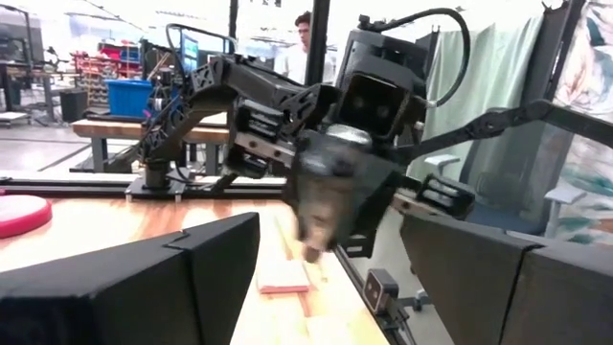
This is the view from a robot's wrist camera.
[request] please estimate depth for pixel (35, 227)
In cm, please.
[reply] 55.3
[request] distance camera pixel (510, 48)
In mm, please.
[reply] 2125
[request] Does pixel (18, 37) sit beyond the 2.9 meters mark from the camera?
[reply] Yes.
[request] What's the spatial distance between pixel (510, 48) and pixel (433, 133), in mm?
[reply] 888
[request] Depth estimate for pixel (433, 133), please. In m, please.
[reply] 2.806
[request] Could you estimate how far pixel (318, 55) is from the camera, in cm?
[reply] 72.6
